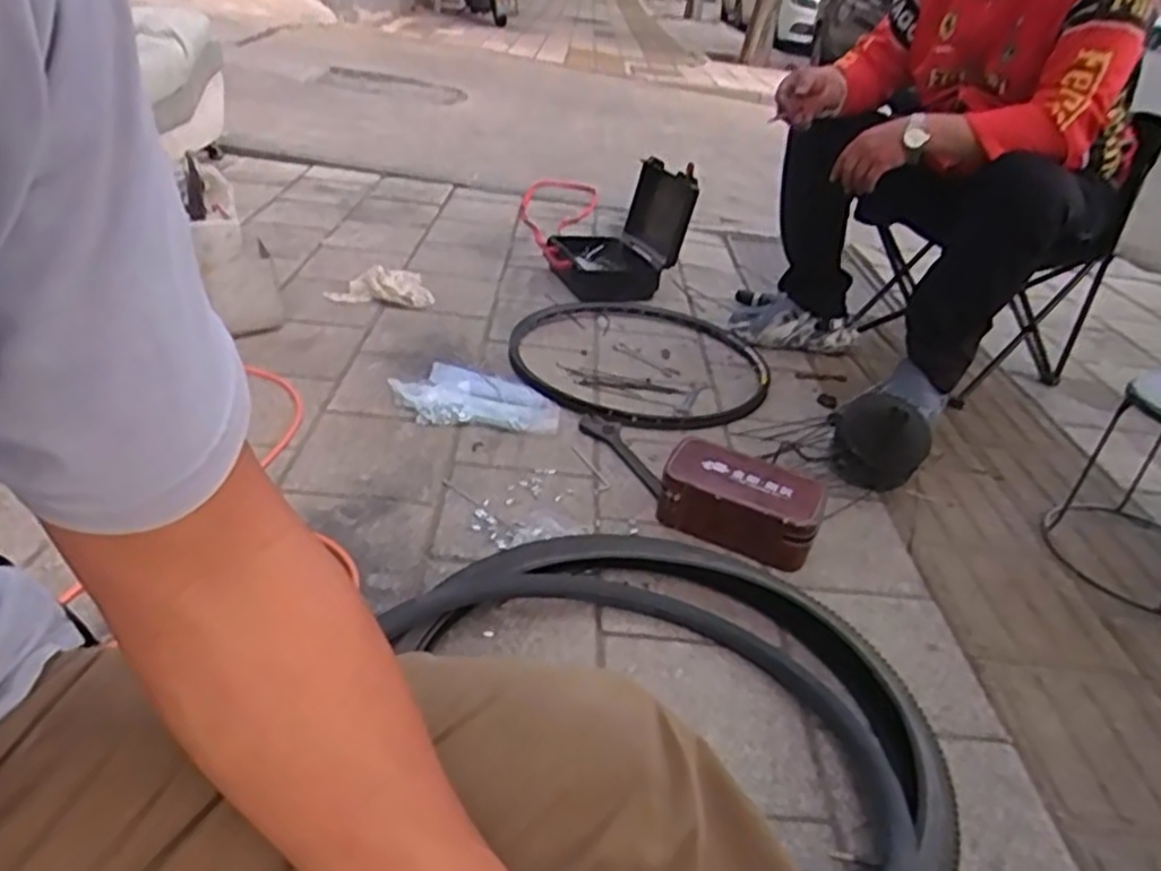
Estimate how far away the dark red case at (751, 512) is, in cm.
123.5
